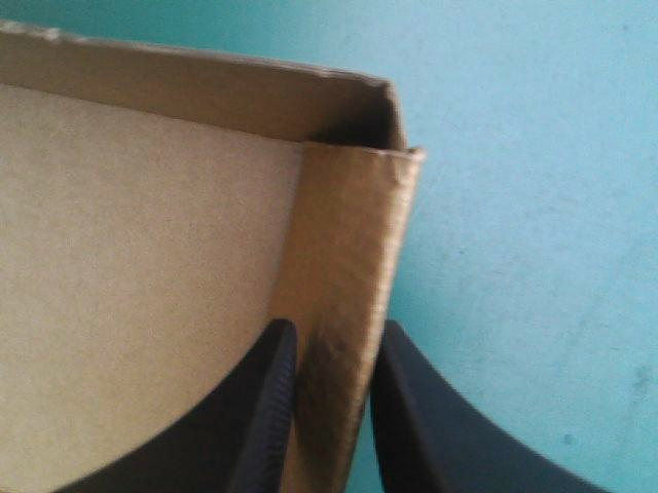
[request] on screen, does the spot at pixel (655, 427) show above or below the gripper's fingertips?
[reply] below
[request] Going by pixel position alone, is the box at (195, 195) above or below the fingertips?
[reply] above
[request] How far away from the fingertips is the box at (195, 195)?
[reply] 10.5 cm
